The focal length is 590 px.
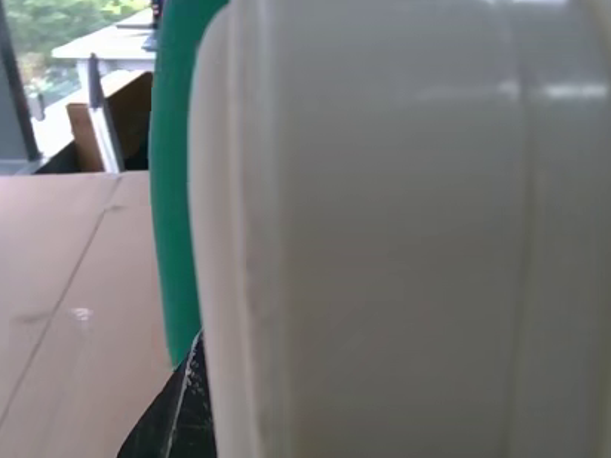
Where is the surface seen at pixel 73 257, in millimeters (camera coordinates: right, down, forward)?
(-209, 26, 522)

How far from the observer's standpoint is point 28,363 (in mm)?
399

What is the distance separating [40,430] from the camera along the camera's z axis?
34.8cm

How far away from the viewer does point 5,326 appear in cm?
43.5

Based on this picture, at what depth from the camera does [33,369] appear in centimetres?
39.3

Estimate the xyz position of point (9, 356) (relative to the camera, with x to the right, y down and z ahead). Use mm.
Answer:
(-211, 91, 405)

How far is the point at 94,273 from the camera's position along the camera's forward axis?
0.497 m

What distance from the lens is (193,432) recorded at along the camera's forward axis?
2.51 inches

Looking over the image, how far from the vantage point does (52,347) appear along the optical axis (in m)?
0.414

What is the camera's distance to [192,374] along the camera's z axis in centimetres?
7.2

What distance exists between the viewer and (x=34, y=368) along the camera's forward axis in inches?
15.54
